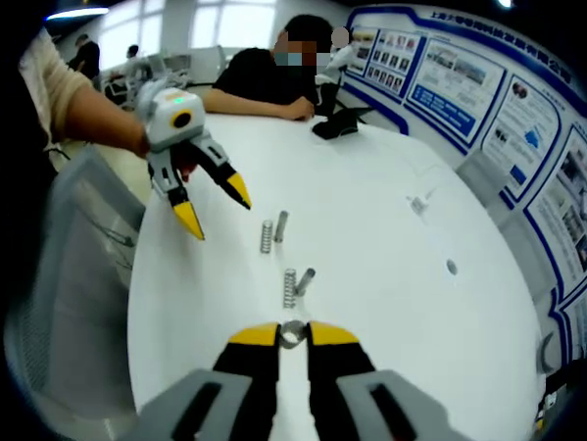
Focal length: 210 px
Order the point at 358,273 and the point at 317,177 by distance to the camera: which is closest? point at 358,273
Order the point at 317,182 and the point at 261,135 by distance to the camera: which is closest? point at 317,182
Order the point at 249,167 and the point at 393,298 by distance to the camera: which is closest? point at 393,298
